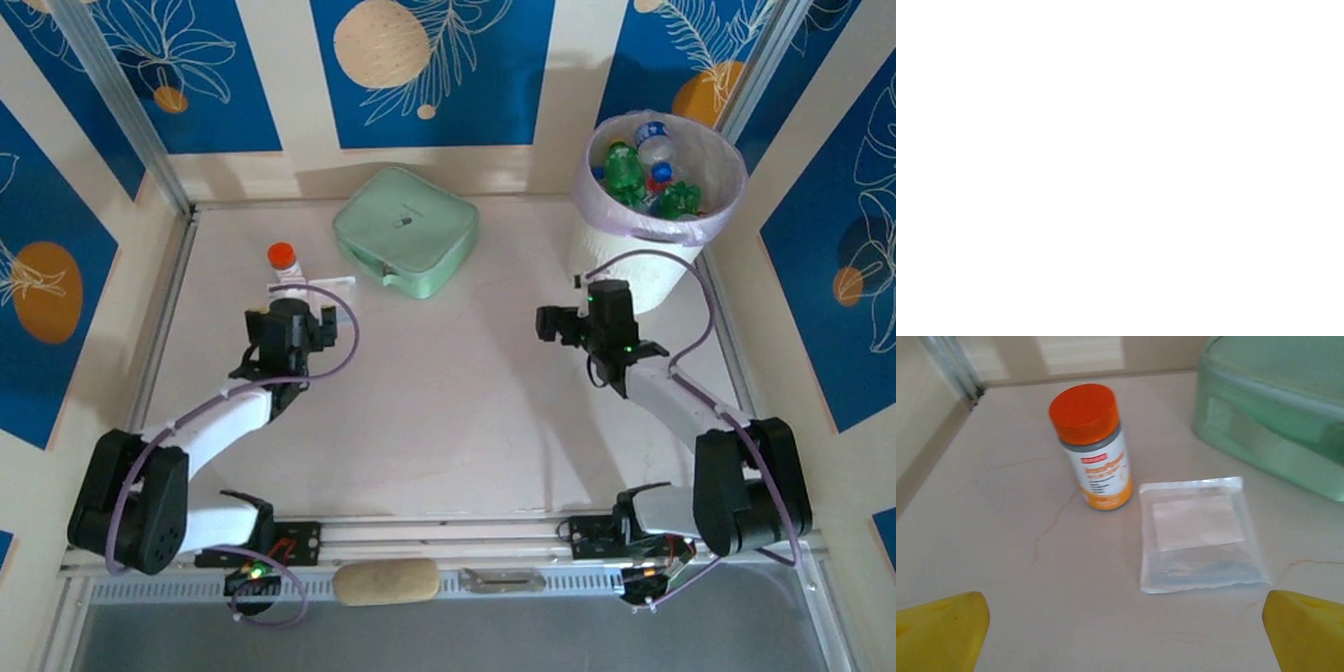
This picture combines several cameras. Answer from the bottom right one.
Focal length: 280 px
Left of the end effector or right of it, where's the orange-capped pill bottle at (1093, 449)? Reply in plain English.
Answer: To bring the tool in line with the orange-capped pill bottle at (1093, 449), nudge it left.
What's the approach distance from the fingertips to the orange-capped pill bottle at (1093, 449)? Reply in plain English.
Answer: In the pointing direction, the distance still to close between the jaws and the orange-capped pill bottle at (1093, 449) is 5.3 in.
